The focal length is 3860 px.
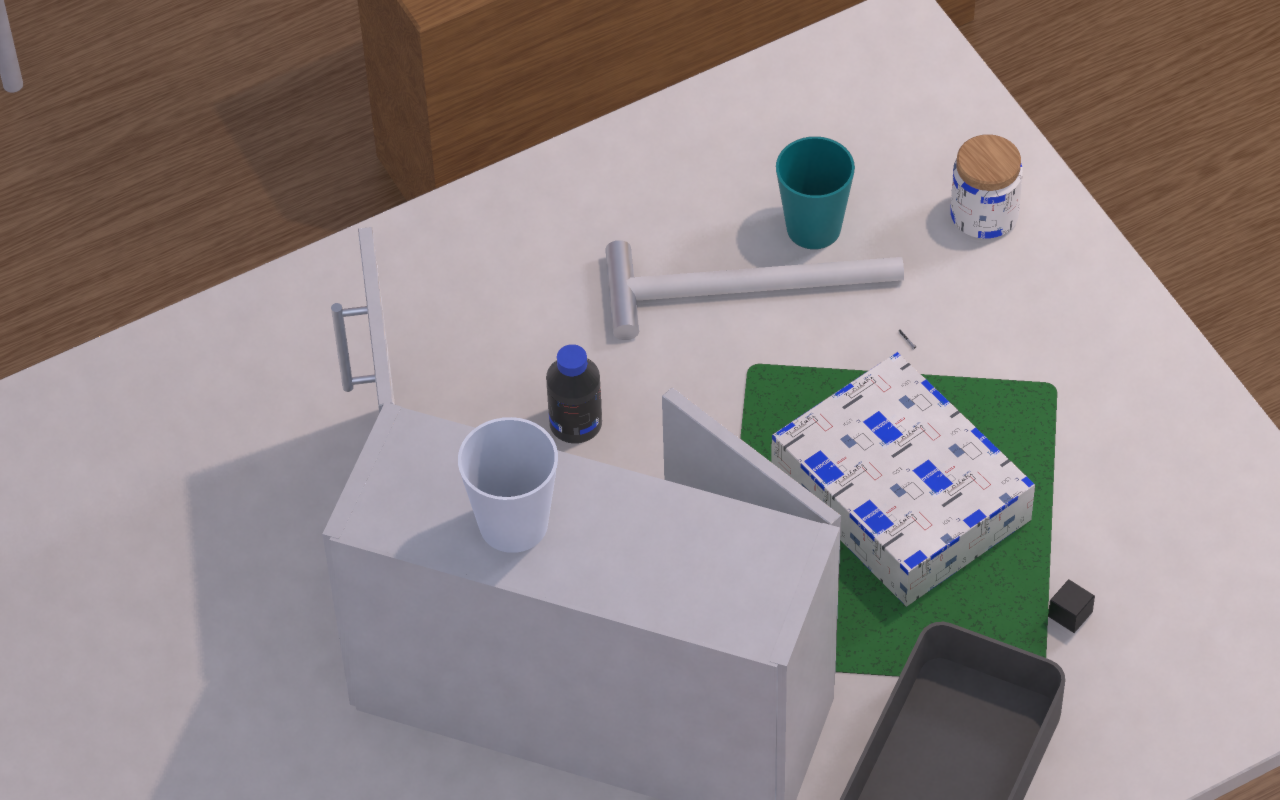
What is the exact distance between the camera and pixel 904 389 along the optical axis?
385.8 cm

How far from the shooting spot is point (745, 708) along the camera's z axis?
3.476 m

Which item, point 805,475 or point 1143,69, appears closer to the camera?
point 805,475

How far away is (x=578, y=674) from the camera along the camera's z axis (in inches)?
138.96

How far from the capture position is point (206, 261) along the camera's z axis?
5.231m

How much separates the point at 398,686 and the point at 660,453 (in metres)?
0.406

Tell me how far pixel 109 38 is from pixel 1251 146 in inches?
63.28

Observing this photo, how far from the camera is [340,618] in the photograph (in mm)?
3605

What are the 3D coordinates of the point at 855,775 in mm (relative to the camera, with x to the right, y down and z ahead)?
(201, 350, 3603)

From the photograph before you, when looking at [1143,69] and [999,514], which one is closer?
[999,514]

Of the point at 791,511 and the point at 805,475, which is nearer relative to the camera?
the point at 791,511

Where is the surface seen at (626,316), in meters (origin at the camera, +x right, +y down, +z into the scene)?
(-0.014, -0.086, 3.967)

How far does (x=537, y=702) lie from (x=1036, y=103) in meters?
2.001

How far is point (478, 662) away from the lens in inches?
140.75

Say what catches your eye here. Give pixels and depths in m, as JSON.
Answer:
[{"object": "bottle", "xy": [574, 396], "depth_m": 3.844}, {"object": "box", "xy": [905, 477], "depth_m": 3.796}]

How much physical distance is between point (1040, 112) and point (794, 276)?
1.436 m

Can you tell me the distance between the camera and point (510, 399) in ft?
12.932

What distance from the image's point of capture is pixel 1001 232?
403.9 cm
